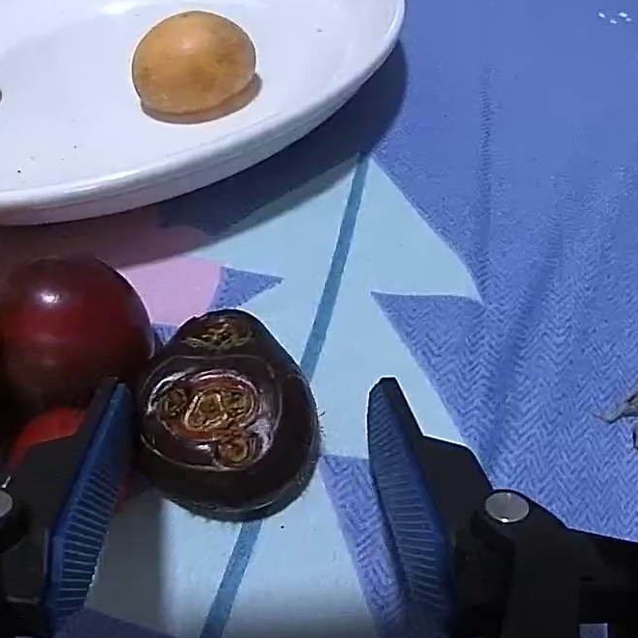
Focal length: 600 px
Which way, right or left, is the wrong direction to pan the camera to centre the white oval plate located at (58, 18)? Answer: right
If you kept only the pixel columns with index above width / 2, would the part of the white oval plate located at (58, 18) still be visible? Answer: no
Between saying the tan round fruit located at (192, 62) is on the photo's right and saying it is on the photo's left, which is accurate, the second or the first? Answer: the second
